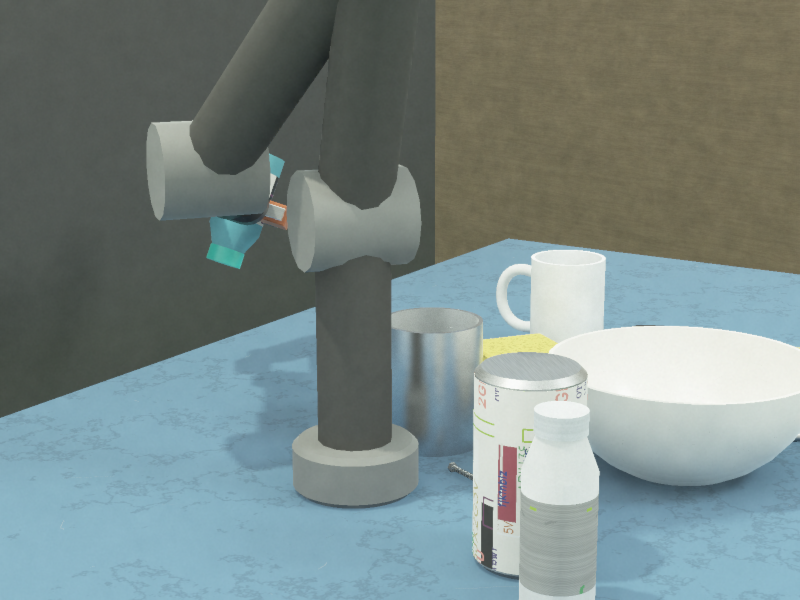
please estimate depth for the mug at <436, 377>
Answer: 100.1 cm
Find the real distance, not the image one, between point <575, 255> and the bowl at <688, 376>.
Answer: 23.8 cm
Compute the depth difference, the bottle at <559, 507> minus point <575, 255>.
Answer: -52.2 cm
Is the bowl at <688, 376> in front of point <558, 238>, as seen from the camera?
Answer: yes
